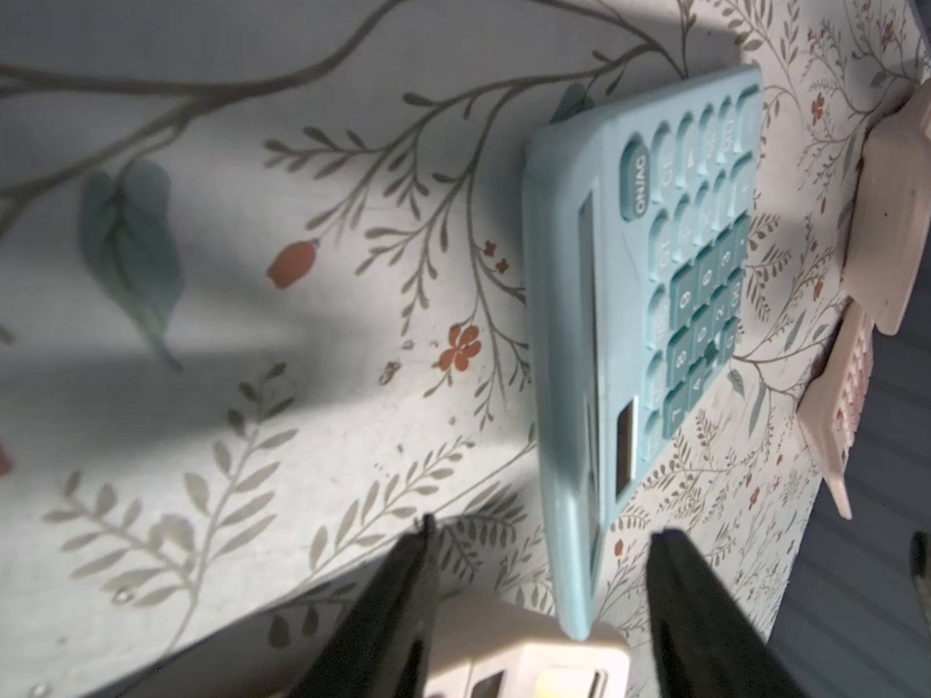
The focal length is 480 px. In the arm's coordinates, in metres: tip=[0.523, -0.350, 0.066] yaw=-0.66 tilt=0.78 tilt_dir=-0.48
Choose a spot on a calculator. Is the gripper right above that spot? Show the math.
Calculator: at (639, 178)
Spot straight below the gripper: (415, 446)
Gap right in the image ≈ 0.049 m
Gap up in the image ≈ 0.062 m
Image right, in the arm's axes = (cos(yaw), sin(yaw)) = (cos(-0.66), sin(-0.66)) = (0.790, -0.613)
Image up, in the arm's axes = (-sin(yaw), cos(yaw)) = (0.613, 0.790)
Move = gap right × image right + gap up × image up = 0.049 × (0.790, -0.613) + 0.062 × (0.613, 0.790) = (0.077, 0.019) m
New position = tip + move = (0.523, -0.350) + (0.077, 0.019) = (0.600, -0.331) m
Length of the move = √(0.077² + 0.019²) = 0.079 m
Lined up (within 0.02 m)? 0.079 ≥ 0.02, so no
